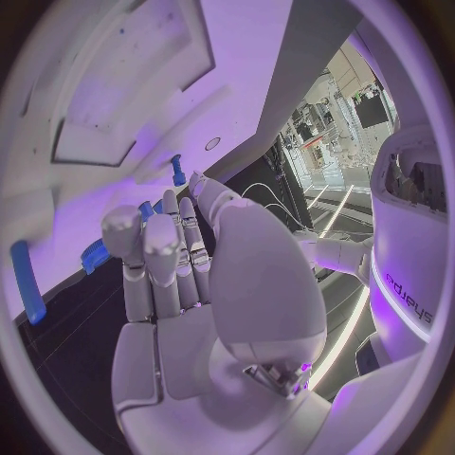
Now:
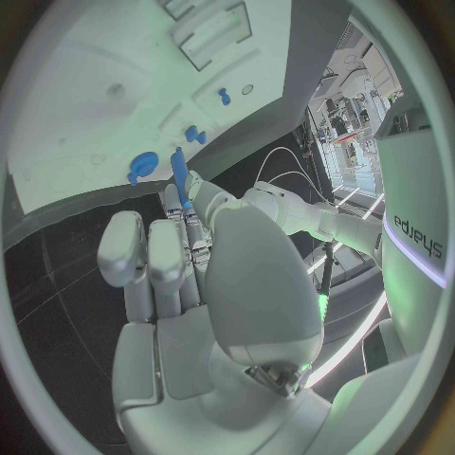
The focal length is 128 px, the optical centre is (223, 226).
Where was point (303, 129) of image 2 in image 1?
[275, 150]
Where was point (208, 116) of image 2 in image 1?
[162, 187]
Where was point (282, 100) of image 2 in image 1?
[254, 137]
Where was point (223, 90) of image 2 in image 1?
[176, 156]
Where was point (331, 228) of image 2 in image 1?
[313, 255]
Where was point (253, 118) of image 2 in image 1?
[221, 162]
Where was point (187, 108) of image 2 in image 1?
[129, 194]
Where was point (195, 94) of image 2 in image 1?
[135, 177]
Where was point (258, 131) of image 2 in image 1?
[227, 168]
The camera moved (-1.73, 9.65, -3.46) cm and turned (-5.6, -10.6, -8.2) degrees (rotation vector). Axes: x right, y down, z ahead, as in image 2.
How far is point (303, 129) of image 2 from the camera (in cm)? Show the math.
Match in image 1: (275, 150)
Lens distortion: too large to triangulate
Depth by eye ≈ 55.7 cm
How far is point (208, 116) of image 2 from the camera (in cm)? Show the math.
Match in image 1: (162, 187)
Lens distortion: too large to triangulate
Depth by eye ≈ 20.5 cm
